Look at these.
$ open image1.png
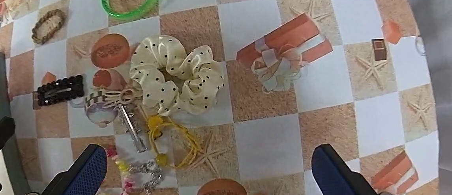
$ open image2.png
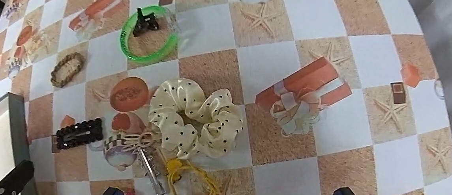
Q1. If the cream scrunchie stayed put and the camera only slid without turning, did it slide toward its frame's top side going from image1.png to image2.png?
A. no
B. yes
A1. B

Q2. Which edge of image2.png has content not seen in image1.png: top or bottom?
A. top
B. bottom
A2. A

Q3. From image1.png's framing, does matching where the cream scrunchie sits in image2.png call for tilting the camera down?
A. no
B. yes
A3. A

